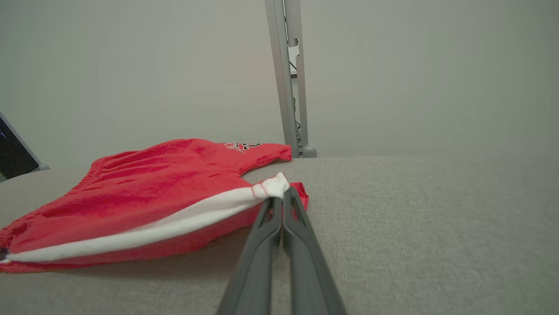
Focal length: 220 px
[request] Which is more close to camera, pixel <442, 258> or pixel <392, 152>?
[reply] pixel <442, 258>
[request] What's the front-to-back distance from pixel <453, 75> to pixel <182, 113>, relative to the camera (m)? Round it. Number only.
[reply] 0.15
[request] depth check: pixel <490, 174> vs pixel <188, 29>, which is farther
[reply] pixel <188, 29>
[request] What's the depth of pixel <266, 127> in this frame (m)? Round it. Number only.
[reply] 0.60
